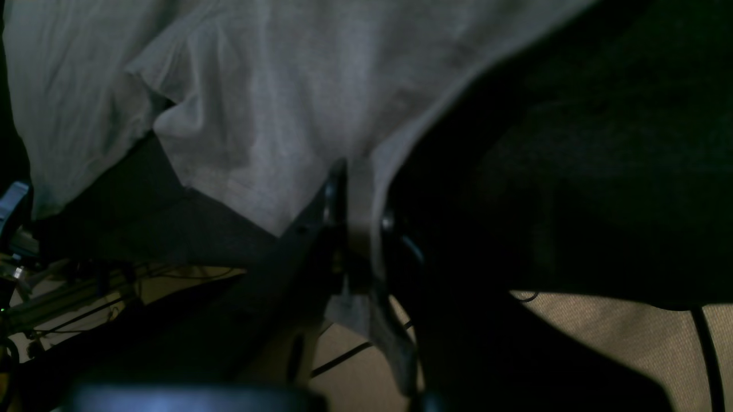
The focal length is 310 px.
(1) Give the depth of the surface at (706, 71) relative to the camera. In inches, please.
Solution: 2.5 inches
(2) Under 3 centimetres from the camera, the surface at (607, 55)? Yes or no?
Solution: No
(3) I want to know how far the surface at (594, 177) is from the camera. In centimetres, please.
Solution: 7.9 centimetres
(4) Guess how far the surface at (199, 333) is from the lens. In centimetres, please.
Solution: 5.3 centimetres
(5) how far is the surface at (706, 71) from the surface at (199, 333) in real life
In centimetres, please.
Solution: 11.0 centimetres
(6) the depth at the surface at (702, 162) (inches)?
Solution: 2.6 inches
